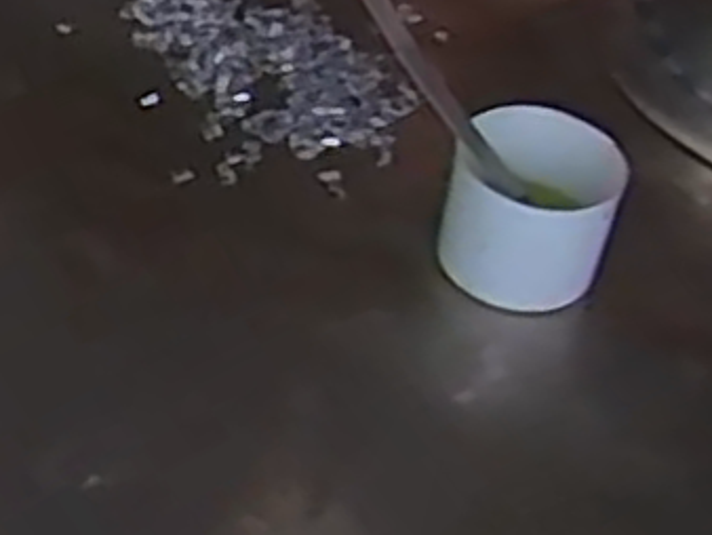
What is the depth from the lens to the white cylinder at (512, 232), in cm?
55.3
